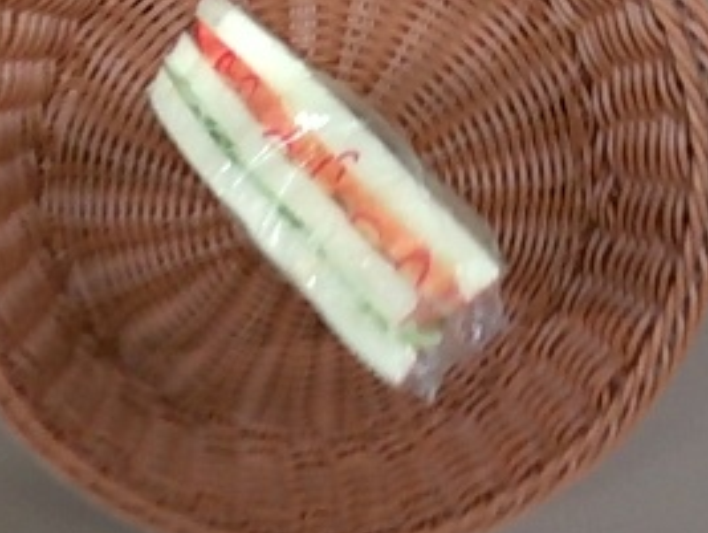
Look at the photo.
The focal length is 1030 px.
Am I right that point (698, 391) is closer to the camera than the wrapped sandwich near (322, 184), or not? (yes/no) No.
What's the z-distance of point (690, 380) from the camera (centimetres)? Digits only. 46.3
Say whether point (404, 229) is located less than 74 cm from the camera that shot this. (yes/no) Yes.
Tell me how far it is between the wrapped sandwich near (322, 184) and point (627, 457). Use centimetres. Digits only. 22.7
